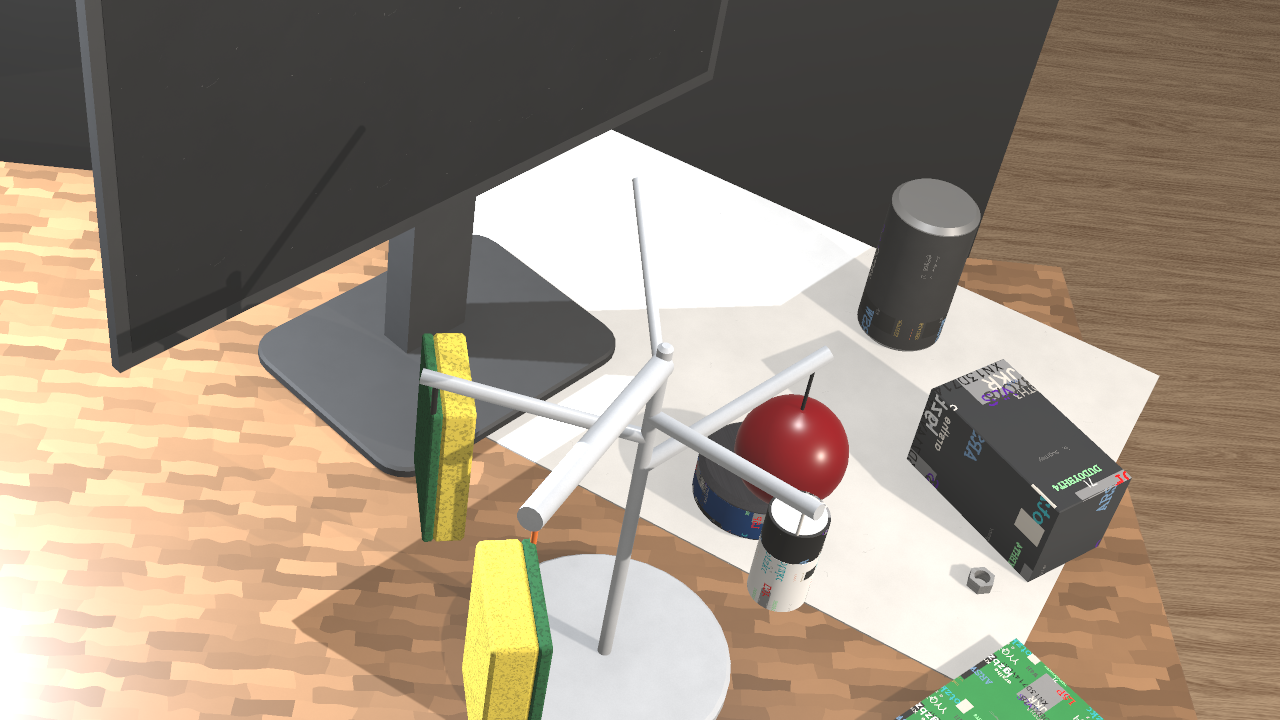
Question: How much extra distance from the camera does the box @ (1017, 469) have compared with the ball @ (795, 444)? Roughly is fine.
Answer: about 16 centimeters

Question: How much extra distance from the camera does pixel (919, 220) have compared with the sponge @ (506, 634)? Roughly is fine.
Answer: about 48 centimeters

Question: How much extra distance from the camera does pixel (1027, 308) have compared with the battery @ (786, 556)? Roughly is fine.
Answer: about 49 centimeters

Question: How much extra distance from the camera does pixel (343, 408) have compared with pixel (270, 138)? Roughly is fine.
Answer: about 20 centimeters

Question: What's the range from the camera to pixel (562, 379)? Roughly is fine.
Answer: about 122 centimeters

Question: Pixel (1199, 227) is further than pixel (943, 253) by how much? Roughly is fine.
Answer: about 145 centimeters

